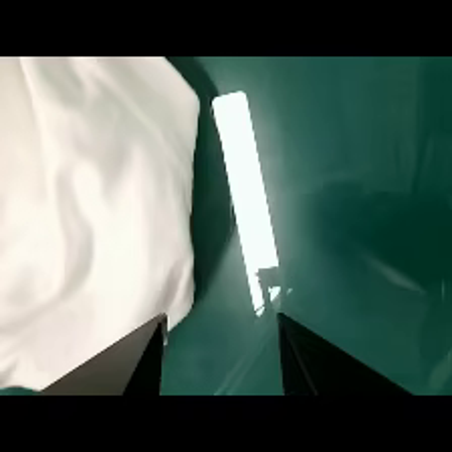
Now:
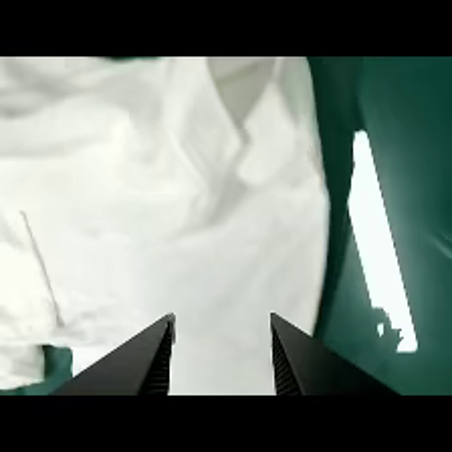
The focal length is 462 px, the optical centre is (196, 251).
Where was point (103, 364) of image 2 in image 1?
on the gripper
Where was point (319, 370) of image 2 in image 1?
on the gripper
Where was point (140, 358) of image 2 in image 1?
on the gripper
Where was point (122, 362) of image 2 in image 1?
on the gripper
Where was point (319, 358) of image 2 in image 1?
on the gripper
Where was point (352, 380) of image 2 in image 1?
on the gripper
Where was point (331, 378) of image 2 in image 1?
on the gripper
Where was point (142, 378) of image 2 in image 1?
on the gripper
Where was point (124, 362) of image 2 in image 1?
on the gripper
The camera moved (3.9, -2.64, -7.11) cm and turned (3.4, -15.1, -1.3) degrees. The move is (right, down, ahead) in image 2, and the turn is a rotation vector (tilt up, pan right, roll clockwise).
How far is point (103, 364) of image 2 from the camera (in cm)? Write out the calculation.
In image 1: it moves with the camera, so can't triangulate
Estimated depth ≈ 14.6 cm
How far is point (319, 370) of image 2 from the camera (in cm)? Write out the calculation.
In image 1: it moves with the camera, so can't triangulate
Estimated depth ≈ 13.9 cm
